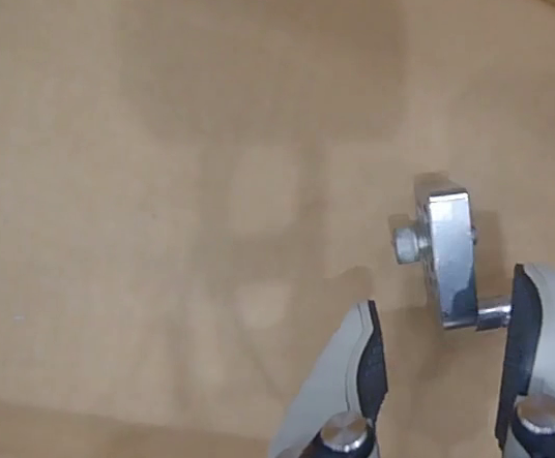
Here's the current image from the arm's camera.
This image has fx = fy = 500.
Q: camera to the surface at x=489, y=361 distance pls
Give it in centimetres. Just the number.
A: 14.3
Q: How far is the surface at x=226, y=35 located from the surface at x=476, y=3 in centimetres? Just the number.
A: 6.4
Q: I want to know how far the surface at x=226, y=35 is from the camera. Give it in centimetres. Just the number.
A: 13.8
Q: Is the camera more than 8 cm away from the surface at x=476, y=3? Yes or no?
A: Yes
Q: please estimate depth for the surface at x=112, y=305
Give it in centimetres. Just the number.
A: 15.4
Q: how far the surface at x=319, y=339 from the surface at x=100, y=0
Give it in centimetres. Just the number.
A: 10.2
